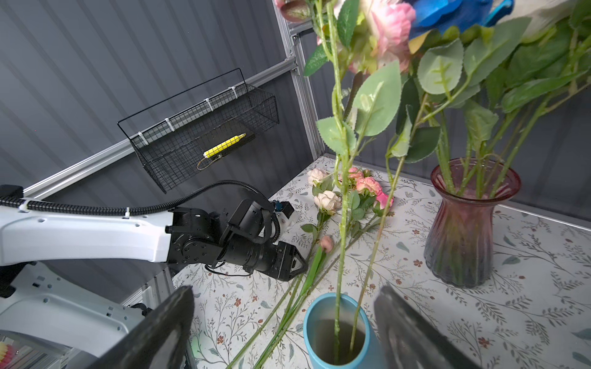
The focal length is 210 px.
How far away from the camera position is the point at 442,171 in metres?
0.321

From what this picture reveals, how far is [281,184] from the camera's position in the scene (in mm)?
909

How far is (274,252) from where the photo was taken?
1.257ft

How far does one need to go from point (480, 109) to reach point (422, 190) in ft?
1.406

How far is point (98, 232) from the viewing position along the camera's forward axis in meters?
0.255

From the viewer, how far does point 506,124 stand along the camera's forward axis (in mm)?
252

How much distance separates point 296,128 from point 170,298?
0.859 m

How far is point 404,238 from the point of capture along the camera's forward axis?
0.507m

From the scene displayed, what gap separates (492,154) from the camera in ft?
0.844

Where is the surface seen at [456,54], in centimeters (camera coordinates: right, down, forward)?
(12.8, -8.8, 15.4)

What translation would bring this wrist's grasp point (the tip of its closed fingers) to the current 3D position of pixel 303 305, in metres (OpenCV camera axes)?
(0.037, 0.210, 0.370)

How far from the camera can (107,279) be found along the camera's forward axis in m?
0.608

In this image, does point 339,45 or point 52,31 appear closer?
point 339,45

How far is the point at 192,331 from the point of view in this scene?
50.3cm

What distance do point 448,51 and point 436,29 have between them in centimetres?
1.7

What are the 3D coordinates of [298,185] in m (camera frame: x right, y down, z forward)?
(0.046, 0.015, 0.821)

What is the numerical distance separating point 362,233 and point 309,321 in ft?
1.172

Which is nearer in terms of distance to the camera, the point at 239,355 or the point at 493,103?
the point at 493,103

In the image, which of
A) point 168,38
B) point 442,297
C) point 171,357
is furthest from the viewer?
point 168,38

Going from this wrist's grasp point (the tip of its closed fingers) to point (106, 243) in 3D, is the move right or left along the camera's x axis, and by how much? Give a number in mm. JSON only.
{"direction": "left", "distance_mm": 227}

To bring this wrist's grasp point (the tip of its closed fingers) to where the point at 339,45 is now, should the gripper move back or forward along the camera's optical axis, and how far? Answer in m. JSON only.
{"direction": "forward", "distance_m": 0.066}

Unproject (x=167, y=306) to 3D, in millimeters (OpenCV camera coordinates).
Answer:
(-44, 43, 77)

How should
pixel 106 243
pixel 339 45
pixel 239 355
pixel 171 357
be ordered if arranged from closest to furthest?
1. pixel 171 357
2. pixel 339 45
3. pixel 106 243
4. pixel 239 355

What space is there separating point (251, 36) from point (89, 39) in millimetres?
424

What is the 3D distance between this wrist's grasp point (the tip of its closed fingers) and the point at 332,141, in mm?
112

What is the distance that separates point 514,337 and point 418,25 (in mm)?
455

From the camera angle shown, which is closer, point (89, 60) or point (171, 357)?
point (171, 357)
